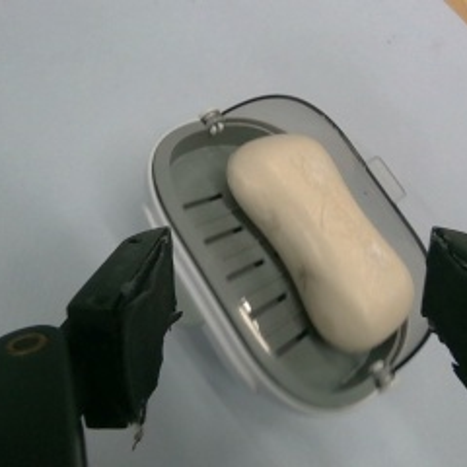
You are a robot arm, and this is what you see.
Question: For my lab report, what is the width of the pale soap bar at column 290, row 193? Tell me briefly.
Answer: I'd say 0.037 meters.

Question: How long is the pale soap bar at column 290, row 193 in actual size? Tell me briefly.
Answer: About 0.089 meters.

